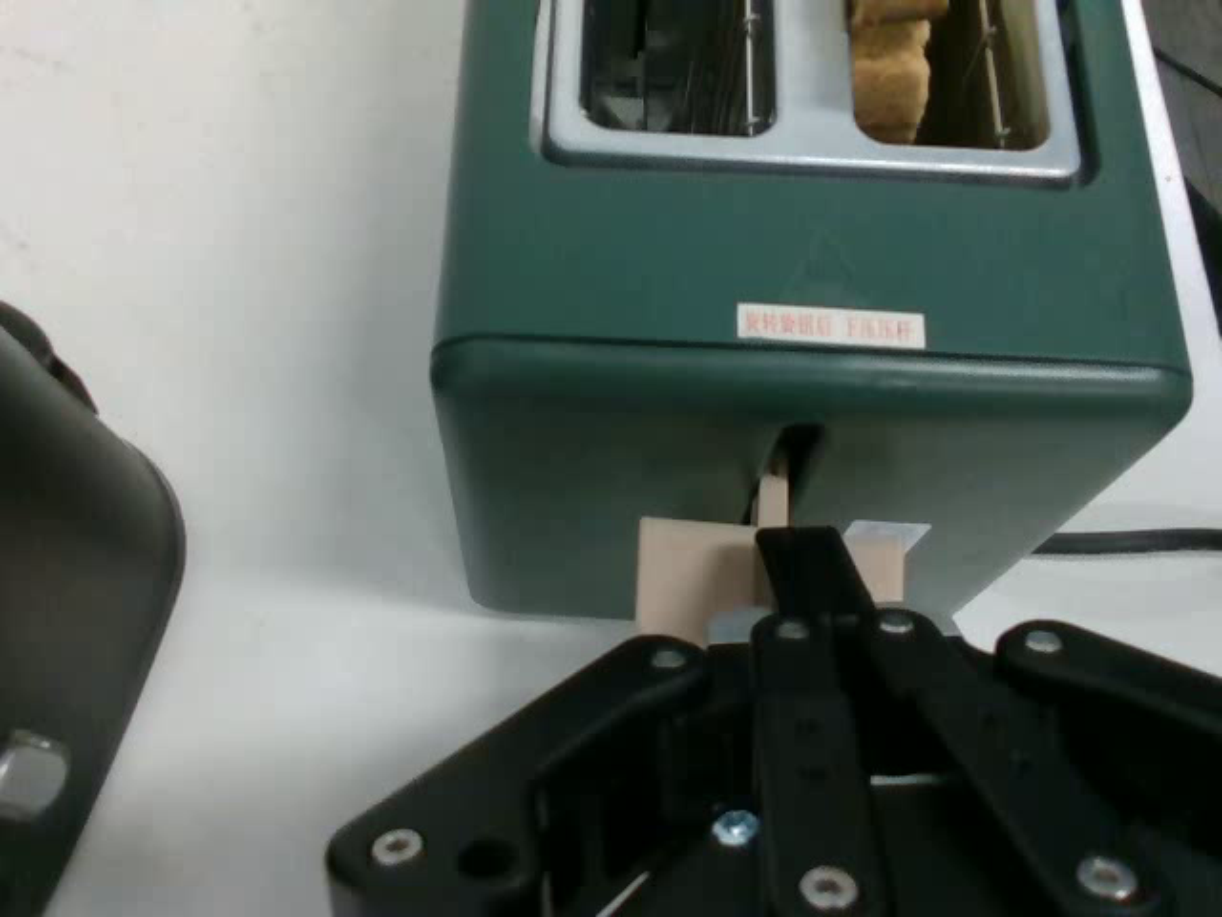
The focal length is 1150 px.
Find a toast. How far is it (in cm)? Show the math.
Location: (886, 75)
Endpoints: (852, 72), (928, 72)
Size in the image = 928 - 852 = 76 px
Physical size ≈ 1.3 cm
Depth = focal length * physical size / size in the image = 1150 * 1.3 / 76 = 19.7 cm
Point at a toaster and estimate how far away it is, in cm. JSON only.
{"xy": [802, 230], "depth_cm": 19.4}
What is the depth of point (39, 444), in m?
0.244
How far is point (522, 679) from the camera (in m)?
0.318
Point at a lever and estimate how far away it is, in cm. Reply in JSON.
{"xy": [678, 574], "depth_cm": 21.2}
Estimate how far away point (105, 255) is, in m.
0.366
